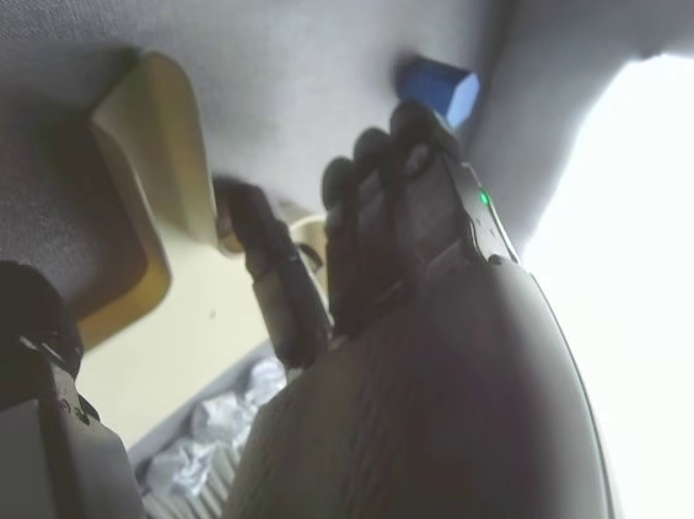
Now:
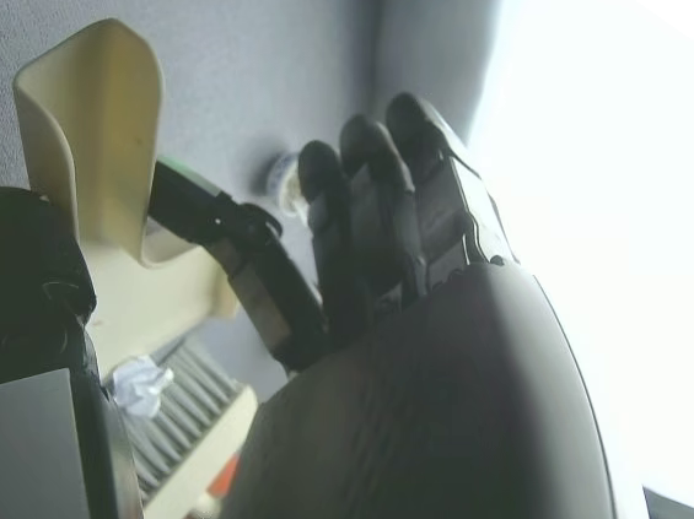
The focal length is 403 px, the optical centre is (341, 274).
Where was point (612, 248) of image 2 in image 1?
[659, 331]
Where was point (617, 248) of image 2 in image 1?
[664, 332]
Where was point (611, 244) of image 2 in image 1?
[658, 328]
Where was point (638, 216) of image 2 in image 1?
[684, 307]
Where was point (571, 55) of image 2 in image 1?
[635, 173]
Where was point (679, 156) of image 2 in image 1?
out of view
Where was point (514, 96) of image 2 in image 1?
[584, 197]
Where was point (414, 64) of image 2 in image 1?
[502, 162]
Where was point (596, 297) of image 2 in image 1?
[642, 373]
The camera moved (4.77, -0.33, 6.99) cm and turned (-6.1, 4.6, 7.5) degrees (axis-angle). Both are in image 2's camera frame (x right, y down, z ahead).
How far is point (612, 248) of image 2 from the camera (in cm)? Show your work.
Same point in image 1: (659, 331)
Lens distortion: small
Corrected for the turn = (659, 331) rotated by (6.1, -4.6, -7.5) degrees = (610, 249)
Parallax in x = 610 - 612 = -2 px, too small to triangulate
Depth by eye ≈ 33.5 cm
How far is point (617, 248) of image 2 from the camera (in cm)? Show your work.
Same point in image 1: (664, 332)
Lens distortion: small
Corrected for the turn = (664, 332) rotated by (6.1, -4.6, -7.5) degrees = (615, 249)
Parallax in x = 615 - 617 = -2 px, too small to triangulate
Depth by eye ≈ 33.3 cm
